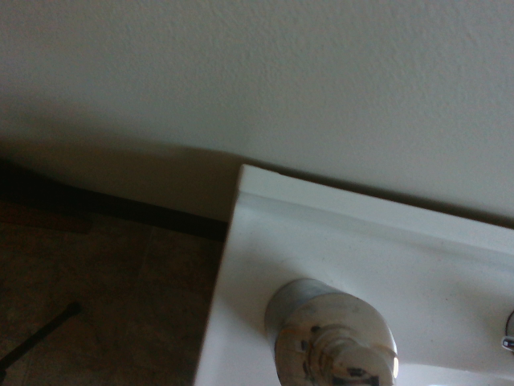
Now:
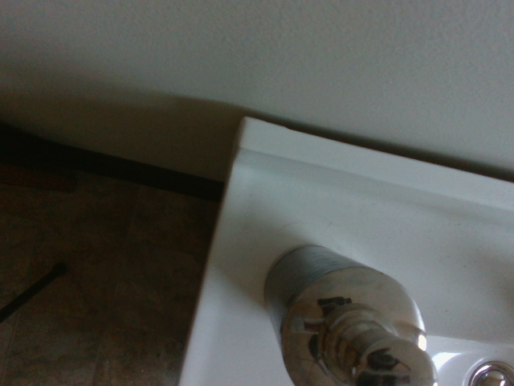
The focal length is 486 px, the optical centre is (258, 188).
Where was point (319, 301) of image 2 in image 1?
[305, 322]
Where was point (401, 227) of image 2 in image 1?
[387, 263]
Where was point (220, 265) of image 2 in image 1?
[224, 297]
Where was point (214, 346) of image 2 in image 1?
[219, 372]
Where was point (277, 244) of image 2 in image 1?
[275, 277]
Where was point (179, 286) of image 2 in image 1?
[188, 326]
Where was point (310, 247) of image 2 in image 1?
[305, 280]
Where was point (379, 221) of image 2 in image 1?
[367, 257]
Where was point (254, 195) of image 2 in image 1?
[255, 233]
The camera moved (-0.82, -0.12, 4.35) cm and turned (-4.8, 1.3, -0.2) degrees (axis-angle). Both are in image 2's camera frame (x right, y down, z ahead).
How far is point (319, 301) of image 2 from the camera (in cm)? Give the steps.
Match in image 1: (305, 322)
Lens distortion: small
With the camera's turn undone = (305, 322) rotated by (4.8, -1.3, 0.2) degrees = (293, 279)
Parallax in x = 293 - 319 = -26 px
Pixels from centre = 293 - 258 = 35 px
Depth = (focal length * move right - pixels from centre * move ahead) / parallax = (486 * (-0.82) - 35 * 4.35) / (-26) = (-398.52 - 152.25) / (-26) = -550.77 / (-26) = 21.2 cm
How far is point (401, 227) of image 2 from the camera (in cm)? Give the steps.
Match in image 1: (387, 263)
Lens distortion: small
With the camera's turn undone = (387, 263) rotated by (4.8, -1.3, 0.2) degrees = (374, 222)
Parallax in x = 374 - 401 = -27 px
Pixels from centre = 374 - 258 = 116 px
Depth = (focal length * move right - pixels from centre * move ahead) / parallax = (486 * (-0.82) - 116 * 4.35) / (-27) = (-398.52 - 504.6) / (-27) = -903.12 / (-27) = 33.4 cm
